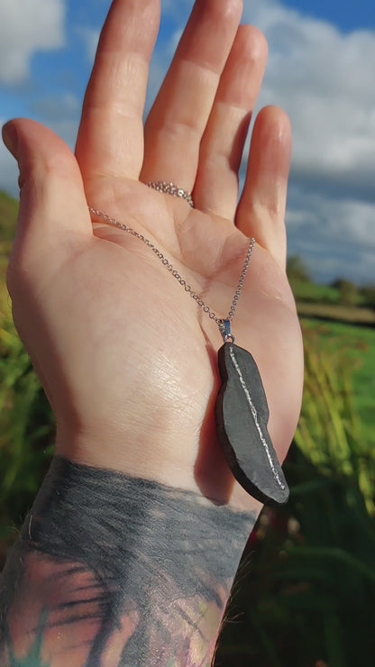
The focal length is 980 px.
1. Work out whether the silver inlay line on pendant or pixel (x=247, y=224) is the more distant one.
Pixel (x=247, y=224).
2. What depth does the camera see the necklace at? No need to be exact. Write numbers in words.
Thirty-five centimetres.
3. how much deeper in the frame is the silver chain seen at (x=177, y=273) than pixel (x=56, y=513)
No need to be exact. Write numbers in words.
Six centimetres.
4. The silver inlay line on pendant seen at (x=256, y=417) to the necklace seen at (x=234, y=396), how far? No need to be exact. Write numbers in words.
One centimetre.
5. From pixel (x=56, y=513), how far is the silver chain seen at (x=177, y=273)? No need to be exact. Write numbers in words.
Eleven centimetres.
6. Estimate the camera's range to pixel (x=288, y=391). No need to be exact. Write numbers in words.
Thirty-eight centimetres.
